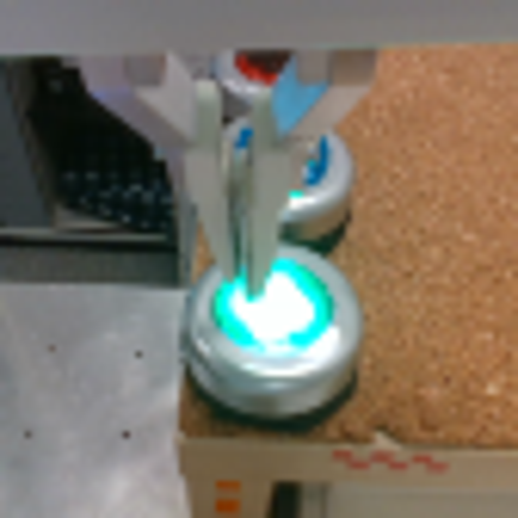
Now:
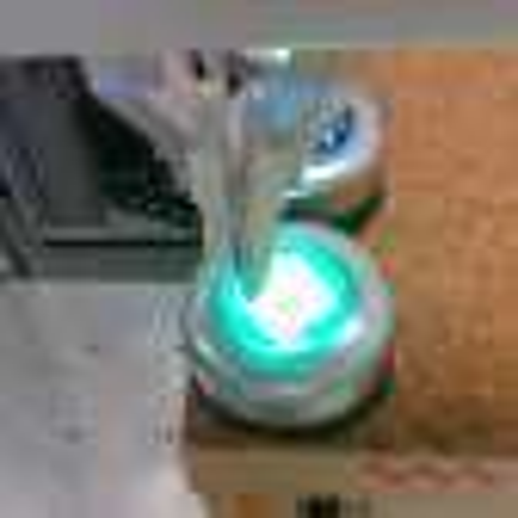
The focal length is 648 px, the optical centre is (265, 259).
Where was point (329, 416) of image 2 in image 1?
[306, 409]
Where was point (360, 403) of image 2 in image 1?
[331, 401]
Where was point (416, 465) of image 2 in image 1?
[375, 453]
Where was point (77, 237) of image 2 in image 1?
[22, 236]
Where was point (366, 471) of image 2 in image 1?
[334, 458]
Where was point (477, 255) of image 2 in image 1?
[428, 277]
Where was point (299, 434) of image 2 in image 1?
[279, 425]
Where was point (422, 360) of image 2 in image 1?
[381, 365]
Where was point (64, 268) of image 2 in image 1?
[8, 267]
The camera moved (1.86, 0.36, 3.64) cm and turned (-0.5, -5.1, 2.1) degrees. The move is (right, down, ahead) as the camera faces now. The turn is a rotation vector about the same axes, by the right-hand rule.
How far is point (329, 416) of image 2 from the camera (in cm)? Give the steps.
Match in image 1: (306, 409)
Lens distortion: small
Without the rotation = (306, 409) rotated by (0.5, 5.1, -2.1) degrees = (370, 402)
Disparity in x = 370 − 329 = 41 px
Pixels from centre = 370 − 265 = 105 px
Depth = (focal length × move right − pixels from centre × move ahead) / disparity = (648 × 1.86 − 105 × 3.64) / 41 = (1205.28 − 382.2) / 41 = 823.08 / 41 = 20.1 cm
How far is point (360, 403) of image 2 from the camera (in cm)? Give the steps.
Match in image 1: (331, 401)
Lens distortion: small
Without the rotation = (331, 401) rotated by (0.5, 5.1, -2.1) degrees = (395, 393)
Disparity in x = 395 − 360 = 35 px
Pixels from centre = 395 − 265 = 130 px
Depth = (focal length × move right − pixels from centre × move ahead) / disparity = (648 × 1.86 − 130 × 3.64) / 35 = (1205.28 − 473.2) / 35 = 732.08 / 35 = 20.9 cm
